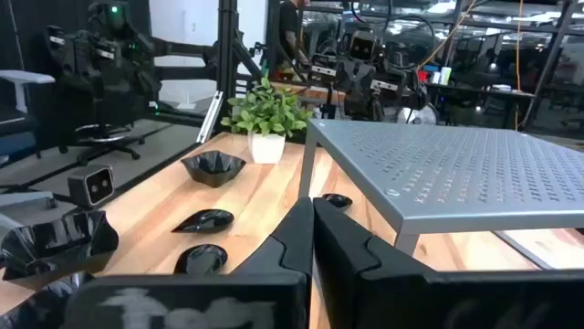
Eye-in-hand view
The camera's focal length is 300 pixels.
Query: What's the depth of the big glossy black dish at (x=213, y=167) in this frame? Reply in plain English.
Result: Looking through the camera, the big glossy black dish at (x=213, y=167) is about 53.3 cm away.
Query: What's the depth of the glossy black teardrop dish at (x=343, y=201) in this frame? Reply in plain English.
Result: Looking through the camera, the glossy black teardrop dish at (x=343, y=201) is about 48.7 cm away.
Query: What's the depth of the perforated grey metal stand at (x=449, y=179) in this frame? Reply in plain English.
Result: Looking through the camera, the perforated grey metal stand at (x=449, y=179) is about 22.4 cm away.
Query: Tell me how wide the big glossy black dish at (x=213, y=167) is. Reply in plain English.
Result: The width of the big glossy black dish at (x=213, y=167) is 9.2 cm.
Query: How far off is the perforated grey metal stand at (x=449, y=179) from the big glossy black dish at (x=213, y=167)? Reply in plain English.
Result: As the crow flies, the big glossy black dish at (x=213, y=167) to the perforated grey metal stand at (x=449, y=179) is 40.2 cm.
